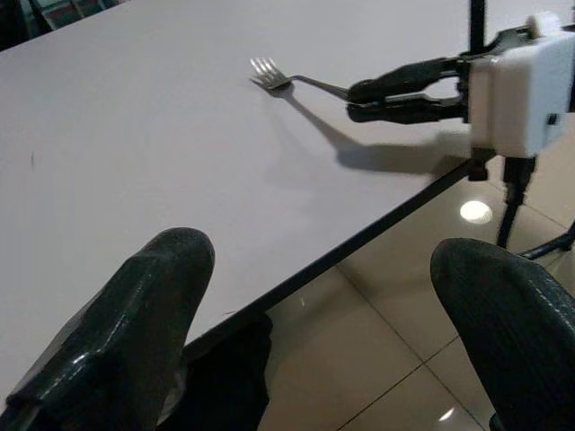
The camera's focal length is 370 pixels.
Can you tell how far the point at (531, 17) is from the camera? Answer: 0.182 m
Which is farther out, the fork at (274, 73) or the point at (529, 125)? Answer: the fork at (274, 73)
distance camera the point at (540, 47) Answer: 0.146 m
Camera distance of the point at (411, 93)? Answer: 0.225 m
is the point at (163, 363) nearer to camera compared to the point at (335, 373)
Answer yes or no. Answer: yes
